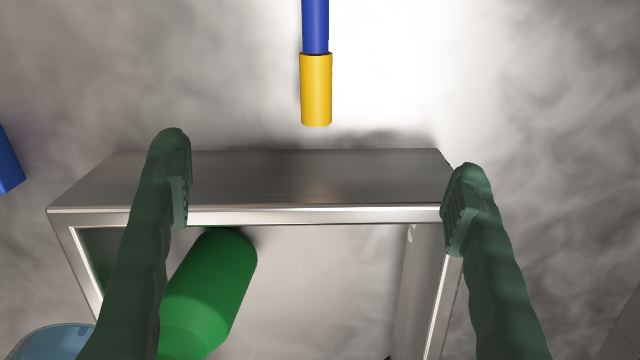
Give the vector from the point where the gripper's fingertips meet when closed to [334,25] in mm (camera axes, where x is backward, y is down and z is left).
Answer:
(-112, -123, -11)

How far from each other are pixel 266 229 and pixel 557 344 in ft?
1.434

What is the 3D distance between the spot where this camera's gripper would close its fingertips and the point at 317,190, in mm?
98

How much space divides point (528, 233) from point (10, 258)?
58.9 centimetres

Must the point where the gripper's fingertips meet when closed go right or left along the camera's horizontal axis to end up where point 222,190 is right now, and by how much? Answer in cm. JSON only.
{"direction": "left", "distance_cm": 7.7}

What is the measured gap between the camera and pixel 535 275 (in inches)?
16.78

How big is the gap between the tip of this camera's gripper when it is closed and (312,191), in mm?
97

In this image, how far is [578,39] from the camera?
297 millimetres

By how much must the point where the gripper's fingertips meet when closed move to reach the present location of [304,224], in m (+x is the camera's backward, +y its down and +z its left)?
(-0.087, 0.036, 0.013)

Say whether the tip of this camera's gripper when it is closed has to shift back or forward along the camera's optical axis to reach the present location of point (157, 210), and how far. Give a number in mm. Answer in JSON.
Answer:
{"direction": "back", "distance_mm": 61}

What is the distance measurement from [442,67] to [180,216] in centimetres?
25.7

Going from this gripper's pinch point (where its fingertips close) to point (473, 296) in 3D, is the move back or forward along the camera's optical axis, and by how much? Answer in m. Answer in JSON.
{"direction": "back", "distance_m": 0.057}

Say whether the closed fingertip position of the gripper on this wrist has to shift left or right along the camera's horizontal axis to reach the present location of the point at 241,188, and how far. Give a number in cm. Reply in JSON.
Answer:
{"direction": "left", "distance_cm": 6.3}

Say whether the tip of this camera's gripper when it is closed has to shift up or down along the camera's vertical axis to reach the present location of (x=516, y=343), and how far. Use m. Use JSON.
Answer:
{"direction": "down", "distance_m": 0.044}

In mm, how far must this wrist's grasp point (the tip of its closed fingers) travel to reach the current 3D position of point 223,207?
110

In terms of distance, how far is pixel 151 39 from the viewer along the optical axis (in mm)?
293

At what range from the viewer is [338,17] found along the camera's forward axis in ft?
0.940

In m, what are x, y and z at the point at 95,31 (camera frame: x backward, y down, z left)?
(-0.289, -0.122, 0.184)

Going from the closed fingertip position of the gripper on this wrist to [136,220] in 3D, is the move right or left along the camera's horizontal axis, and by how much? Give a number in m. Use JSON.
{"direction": "left", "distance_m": 0.059}

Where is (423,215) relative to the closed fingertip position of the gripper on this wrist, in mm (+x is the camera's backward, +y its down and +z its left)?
(-84, 29, -75)
